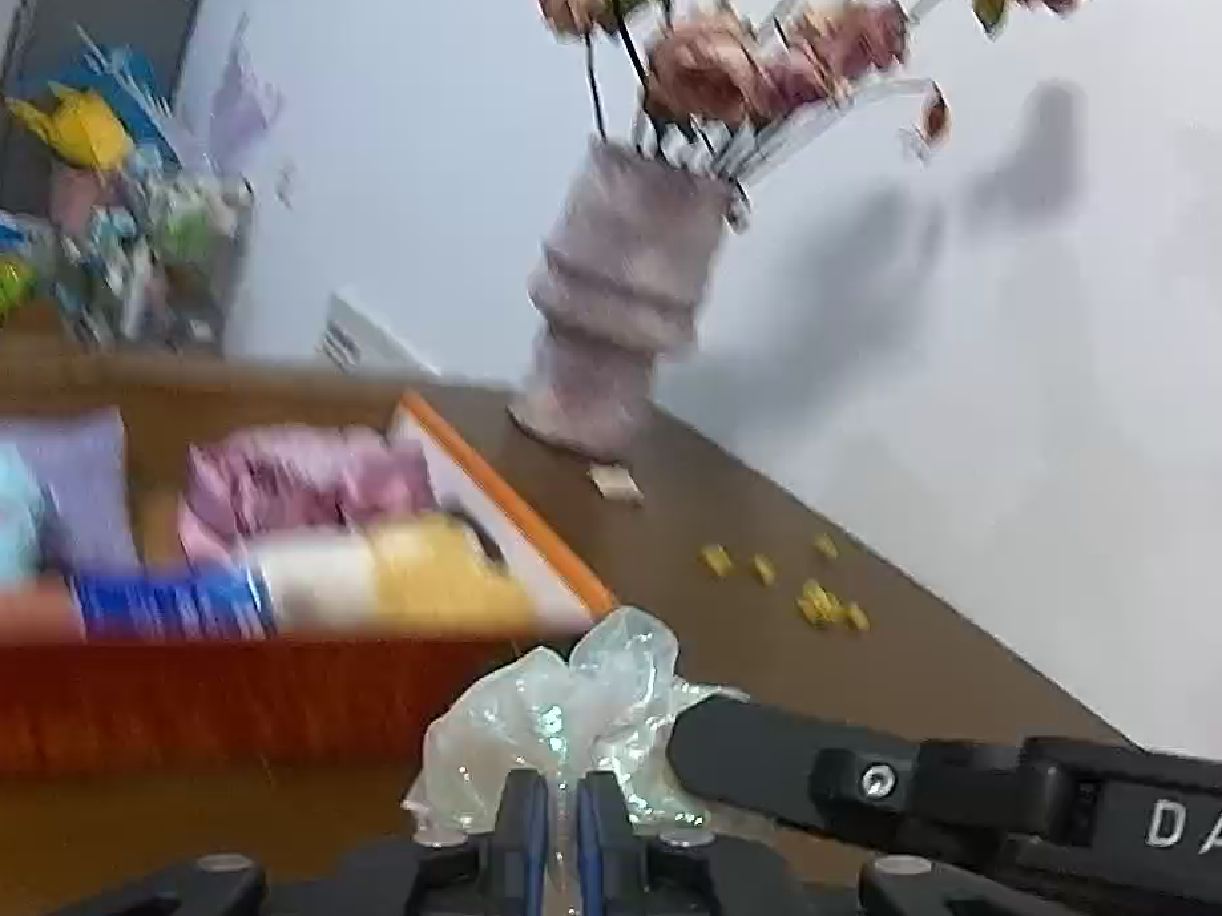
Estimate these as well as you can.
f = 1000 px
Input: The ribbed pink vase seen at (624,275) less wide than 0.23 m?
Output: Yes.
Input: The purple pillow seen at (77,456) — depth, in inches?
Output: It's roughly 16.9 in from the lens.
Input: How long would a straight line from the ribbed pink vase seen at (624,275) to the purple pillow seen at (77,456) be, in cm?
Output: My estimate is 43.4 cm.
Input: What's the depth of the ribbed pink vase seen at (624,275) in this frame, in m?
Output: Somewhere near 0.724 m.
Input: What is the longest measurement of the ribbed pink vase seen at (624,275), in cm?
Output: It measures roughly 23.6 cm.
